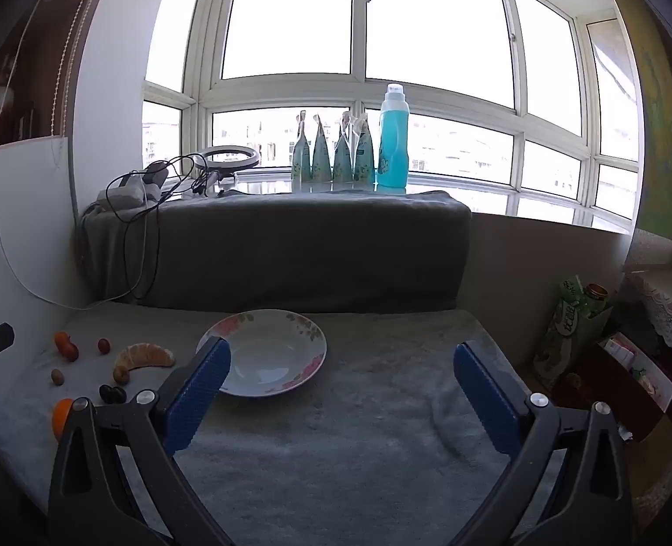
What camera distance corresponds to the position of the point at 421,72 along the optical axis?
967mm

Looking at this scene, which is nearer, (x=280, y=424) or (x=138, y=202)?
(x=280, y=424)

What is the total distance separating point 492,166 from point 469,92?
16.23 inches

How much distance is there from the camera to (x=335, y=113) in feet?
3.426

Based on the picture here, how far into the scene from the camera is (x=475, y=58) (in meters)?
0.920

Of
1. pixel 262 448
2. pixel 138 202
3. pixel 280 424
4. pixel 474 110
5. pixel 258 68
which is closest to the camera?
pixel 262 448

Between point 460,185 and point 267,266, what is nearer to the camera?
point 267,266

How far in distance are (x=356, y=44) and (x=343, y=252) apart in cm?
106.4

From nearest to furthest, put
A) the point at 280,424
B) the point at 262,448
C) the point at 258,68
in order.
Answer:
the point at 262,448
the point at 280,424
the point at 258,68

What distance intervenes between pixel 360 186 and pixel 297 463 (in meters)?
0.731

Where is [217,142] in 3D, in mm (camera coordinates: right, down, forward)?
(-553, -599, 1059)

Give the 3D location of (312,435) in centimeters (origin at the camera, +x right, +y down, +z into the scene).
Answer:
(-2.6, 17.6, 25.3)

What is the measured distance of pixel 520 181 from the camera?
3.807 feet

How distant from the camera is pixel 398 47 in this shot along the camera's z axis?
2.978ft

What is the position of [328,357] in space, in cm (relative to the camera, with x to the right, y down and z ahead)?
(-1.1, 12.1, 37.3)

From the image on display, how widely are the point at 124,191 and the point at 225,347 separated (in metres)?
0.532

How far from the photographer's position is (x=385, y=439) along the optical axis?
24.7cm

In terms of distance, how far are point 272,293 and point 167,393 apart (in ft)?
1.360

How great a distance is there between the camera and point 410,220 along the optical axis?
0.435 m

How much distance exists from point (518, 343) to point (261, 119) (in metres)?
1.287

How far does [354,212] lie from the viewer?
1.412ft

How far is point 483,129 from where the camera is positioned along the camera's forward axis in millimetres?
1091

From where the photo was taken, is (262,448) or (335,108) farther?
(335,108)
